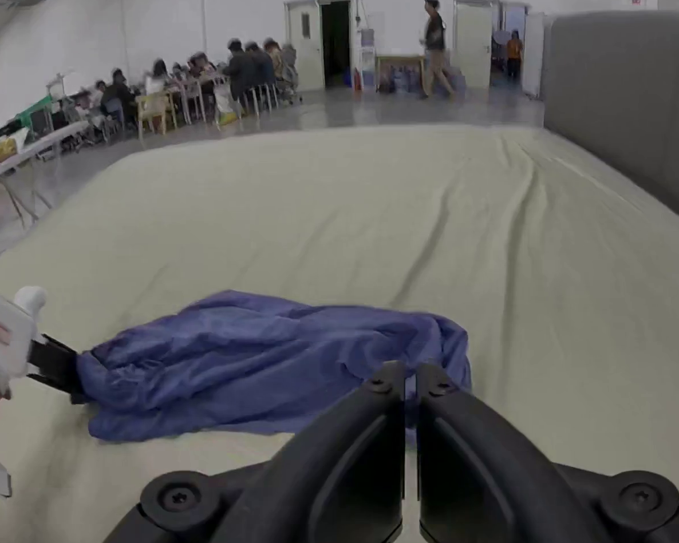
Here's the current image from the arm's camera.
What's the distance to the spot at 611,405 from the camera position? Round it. The depth is 24 cm.
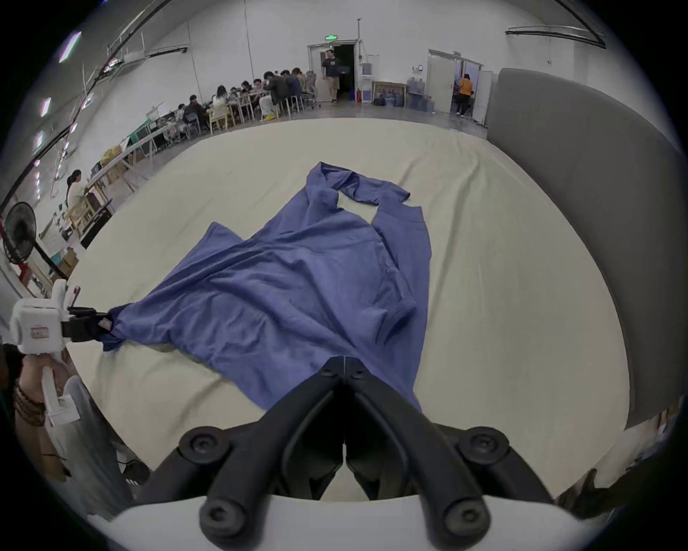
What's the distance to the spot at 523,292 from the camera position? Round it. The depth is 25 cm.
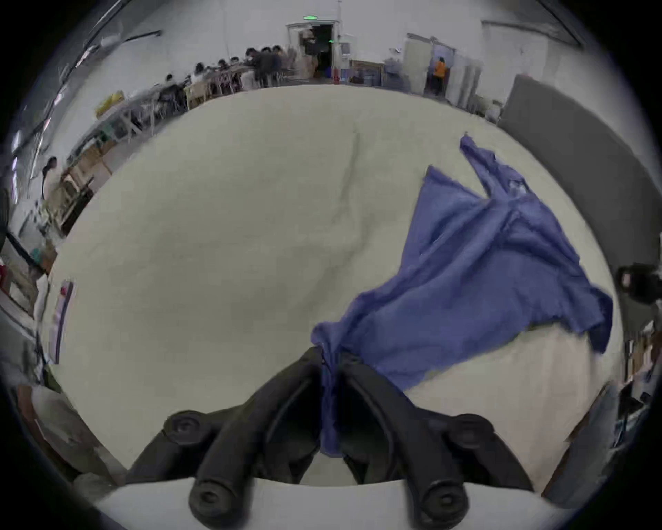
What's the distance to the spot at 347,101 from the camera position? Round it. The depth is 49 cm.
